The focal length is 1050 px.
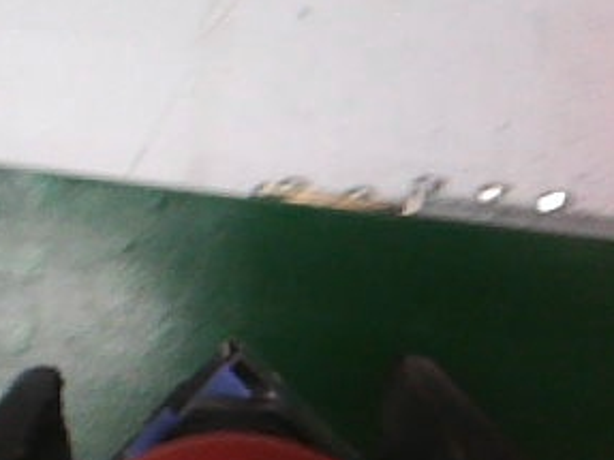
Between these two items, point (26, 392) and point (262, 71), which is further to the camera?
point (262, 71)

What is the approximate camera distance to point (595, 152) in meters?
0.306

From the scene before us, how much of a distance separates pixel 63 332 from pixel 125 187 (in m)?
0.034

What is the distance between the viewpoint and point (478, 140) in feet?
0.997

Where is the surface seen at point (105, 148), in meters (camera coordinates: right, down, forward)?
(-0.057, -0.023, 0.296)

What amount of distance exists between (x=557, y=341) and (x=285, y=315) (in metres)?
0.058

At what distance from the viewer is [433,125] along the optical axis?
30.3cm

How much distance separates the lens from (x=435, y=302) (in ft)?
0.761

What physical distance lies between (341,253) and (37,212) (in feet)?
0.219

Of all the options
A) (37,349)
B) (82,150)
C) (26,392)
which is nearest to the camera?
(26,392)

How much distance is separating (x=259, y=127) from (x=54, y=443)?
20.7 cm

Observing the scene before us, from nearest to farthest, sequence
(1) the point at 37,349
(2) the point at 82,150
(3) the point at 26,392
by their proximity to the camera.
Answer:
1. (3) the point at 26,392
2. (1) the point at 37,349
3. (2) the point at 82,150

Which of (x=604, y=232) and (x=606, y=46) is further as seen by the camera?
(x=606, y=46)

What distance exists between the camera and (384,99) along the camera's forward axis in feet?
0.994

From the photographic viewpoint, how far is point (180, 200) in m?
0.228

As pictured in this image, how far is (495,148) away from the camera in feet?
0.997

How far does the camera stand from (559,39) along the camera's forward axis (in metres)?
0.308

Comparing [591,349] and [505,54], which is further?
[505,54]

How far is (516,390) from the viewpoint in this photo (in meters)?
0.233

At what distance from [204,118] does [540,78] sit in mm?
97

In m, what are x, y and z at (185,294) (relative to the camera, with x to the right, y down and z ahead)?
(-0.026, 0.014, 0.228)

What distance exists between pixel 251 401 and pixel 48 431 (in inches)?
1.18

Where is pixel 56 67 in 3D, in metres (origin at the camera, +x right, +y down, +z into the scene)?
(-0.072, -0.047, 0.297)
